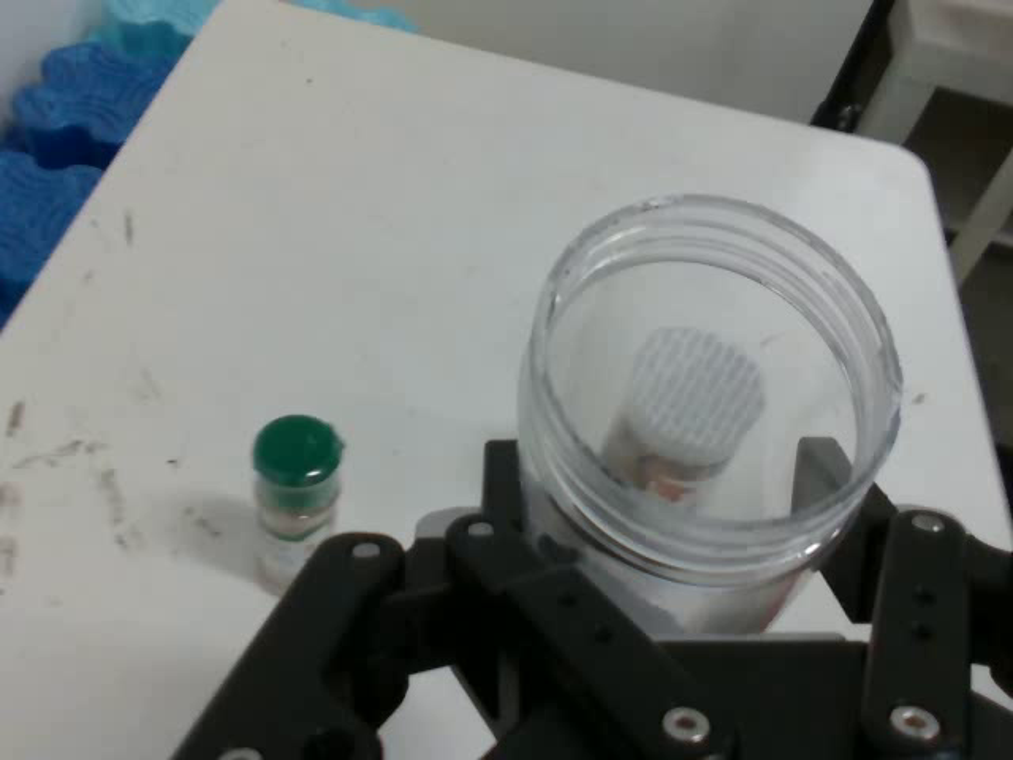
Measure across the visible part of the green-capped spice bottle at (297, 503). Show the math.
True size ≈ 3.3 cm
Edges: (257, 499), (334, 507)
Apparent size = √((334 - 257)² + (507 - 499)²) = 77 px
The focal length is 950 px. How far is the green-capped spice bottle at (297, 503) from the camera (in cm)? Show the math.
Distance from the camera = focal length · true size / apparent size = 950 · 3.3 / 77 = 40.7 cm
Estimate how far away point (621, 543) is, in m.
0.16
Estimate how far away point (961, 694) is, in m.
0.10
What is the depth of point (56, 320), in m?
0.55
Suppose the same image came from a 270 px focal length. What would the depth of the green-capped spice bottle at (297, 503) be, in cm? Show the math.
Distance from the camera = focal length · true size / apparent size = 270 · 3.3 / 77 = 11.6 cm
